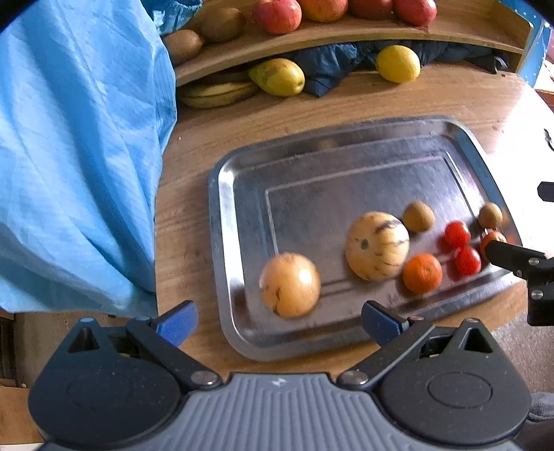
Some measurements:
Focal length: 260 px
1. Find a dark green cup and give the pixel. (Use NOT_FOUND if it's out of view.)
NOT_FOUND
2. Give the 3D distance separating pixel (163,221) and pixel (146,362). No need to be exact. Reply in plain English.
It's about 222 millimeters.
3. Find a plain yellow-brown round fruit and give the pixel. (Use NOT_FOUND if it's out of view.)
(290,284)
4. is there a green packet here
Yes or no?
No.
5. Need depth of the purple-striped pale melon at (377,245) from the camera. No need to be exact. Reply in plain English. (Use NOT_FOUND if it's out of view.)
The camera is 170 millimeters from the purple-striped pale melon at (377,245).
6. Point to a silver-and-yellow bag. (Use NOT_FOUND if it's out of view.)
NOT_FOUND
7. Is there a metal tray in this image? Yes or no?
Yes.
8. Would you say pixel (86,162) sits under 80 millimeters away from the camera? Yes or no?
No.
